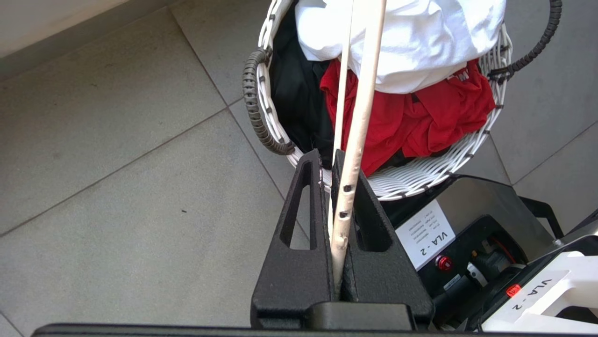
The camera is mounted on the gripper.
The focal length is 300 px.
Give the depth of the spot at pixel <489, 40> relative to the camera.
14.3in
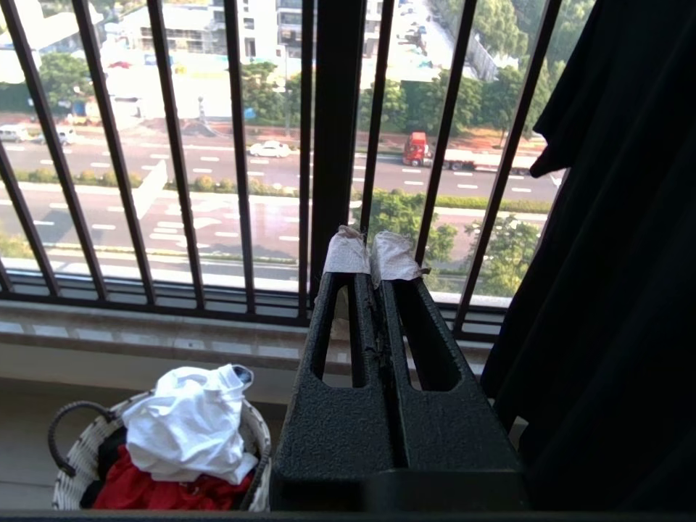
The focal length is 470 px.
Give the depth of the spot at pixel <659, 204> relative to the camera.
16.6in
